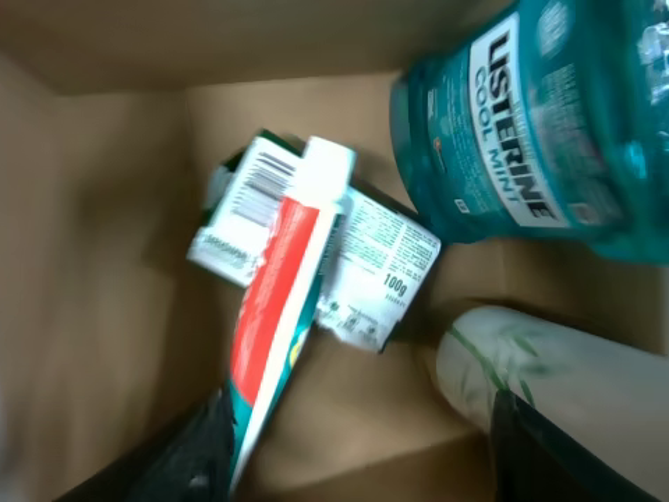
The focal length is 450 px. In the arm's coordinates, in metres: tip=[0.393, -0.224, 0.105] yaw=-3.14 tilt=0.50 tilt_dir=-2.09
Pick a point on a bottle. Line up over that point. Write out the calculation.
Bottle: pixel (601, 127)
Where the gripper would land: (297, 319)
Error right in the picture ≈ 0.048 m
Error up in the picture ≈ 0.061 m
Picture right, in the arm's axes = (cos(yaw), sin(yaw)) = (cos(-3.14), sin(-3.14)) = (-1.000, -0.002)
Picture up, in the arm's axes = (-sin(yaw), cos(yaw)) = (0.002, -1.000)
Move = error right × picture right + error up × picture up = 0.048 × (-1.000, -0.002) + 0.061 × (0.002, -1.000) = (-0.048, -0.061) m
Goal = tip + move = (0.393, -0.224) + (-0.048, -0.061) = (0.345, -0.285) m
Length of the move = √((-0.048)² + (-0.061)²) = 0.078 m
Lined up to begin with (within 0.02 m)? 0.078 ≥ 0.02, so no
